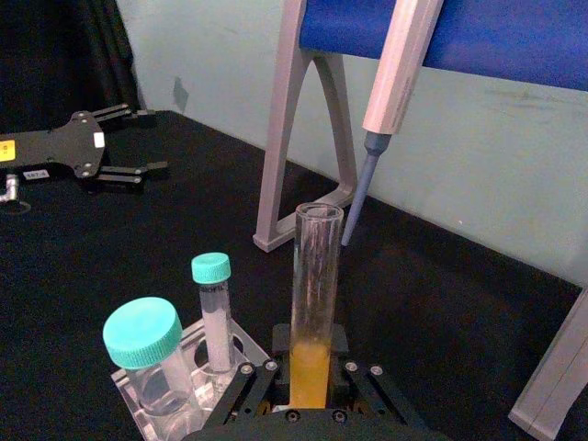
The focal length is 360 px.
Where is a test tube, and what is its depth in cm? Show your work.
Location: (317, 243)
Opposite edges: (292, 304), (334, 306)
Size in the image = sqrt((334 - 292)^2 + (306 - 304)^2) = 42 px
True size ≈ 1.5 cm
Depth = focal length * true size / size in the image = 360 * 1.5 / 42 = 12.9 cm
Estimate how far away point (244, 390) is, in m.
0.126
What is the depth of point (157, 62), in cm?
79.0
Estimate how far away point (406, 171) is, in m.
0.436
